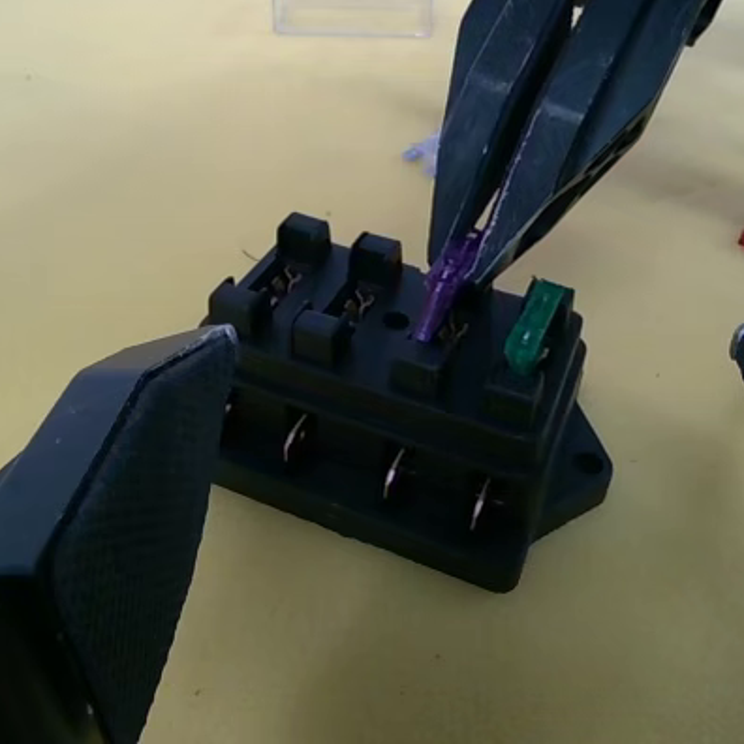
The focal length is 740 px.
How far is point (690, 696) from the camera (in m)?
0.11
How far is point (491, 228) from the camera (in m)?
0.12
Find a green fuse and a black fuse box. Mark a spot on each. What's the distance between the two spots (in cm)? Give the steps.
Green fuse: pixel (525, 341), depth ≈ 11.8 cm
Black fuse box: pixel (442, 457), depth ≈ 12.0 cm
Offset across the image ≈ 2.3 cm
Depth offset = 12.0 − 11.8 = 0.2 cm
Total distance = √(offset across the image² + depth offset²) = √(2.3² + 0.2²) = 2.3 cm
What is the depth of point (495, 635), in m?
0.12
